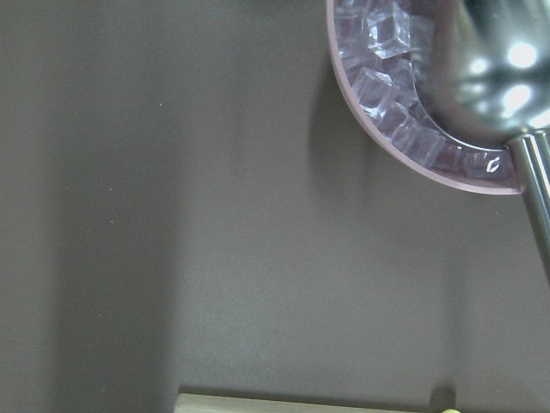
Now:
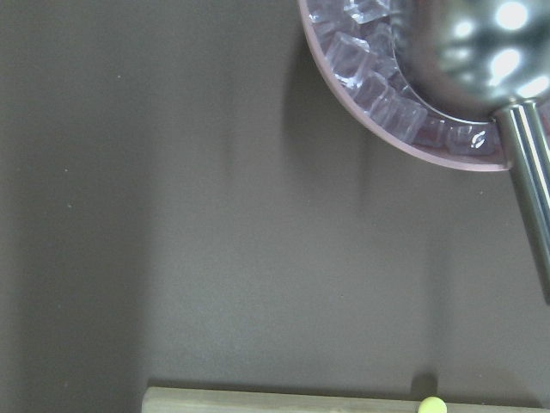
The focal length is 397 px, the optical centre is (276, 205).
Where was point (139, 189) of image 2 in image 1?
[176, 207]
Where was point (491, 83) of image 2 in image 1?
[504, 114]
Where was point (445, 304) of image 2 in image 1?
[463, 319]
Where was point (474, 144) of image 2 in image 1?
[489, 169]
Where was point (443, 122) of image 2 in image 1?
[459, 148]
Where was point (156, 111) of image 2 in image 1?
[193, 135]
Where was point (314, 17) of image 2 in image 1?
[340, 53]
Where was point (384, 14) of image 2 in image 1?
[405, 50]
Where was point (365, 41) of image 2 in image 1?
[388, 75]
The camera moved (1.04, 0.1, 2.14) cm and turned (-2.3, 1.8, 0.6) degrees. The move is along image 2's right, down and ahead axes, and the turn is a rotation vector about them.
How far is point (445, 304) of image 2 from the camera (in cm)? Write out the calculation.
Match in image 1: (463, 319)
Lens distortion: small
With the camera's turn undone = (463, 319) rotated by (2.3, -1.8, -0.6) degrees = (447, 299)
Parallax in y = 299 - 304 = -5 px, too small to triangulate
Depth ≈ 31.5 cm
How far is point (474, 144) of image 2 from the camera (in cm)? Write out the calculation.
Match in image 1: (489, 169)
Lens distortion: small
With the camera's turn undone = (489, 169) rotated by (2.3, -1.8, -0.6) degrees = (474, 151)
Parallax in y = 151 - 144 = 7 px, too small to triangulate
Depth ≈ 21.8 cm
